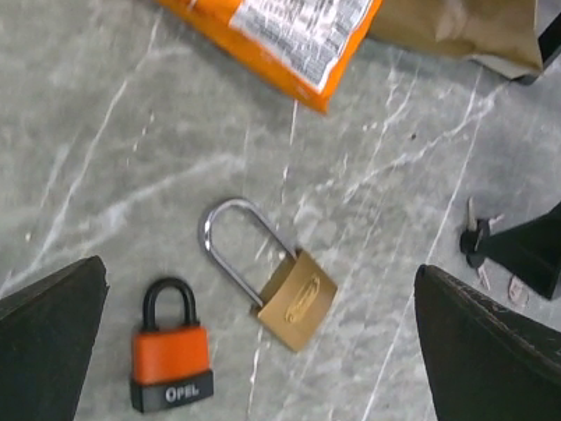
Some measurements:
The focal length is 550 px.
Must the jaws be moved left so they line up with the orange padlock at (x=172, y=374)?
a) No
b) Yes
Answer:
b
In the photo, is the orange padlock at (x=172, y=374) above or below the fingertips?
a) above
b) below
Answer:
b
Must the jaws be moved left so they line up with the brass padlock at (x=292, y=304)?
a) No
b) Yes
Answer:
a
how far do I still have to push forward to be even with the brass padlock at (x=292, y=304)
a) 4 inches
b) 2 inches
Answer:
a
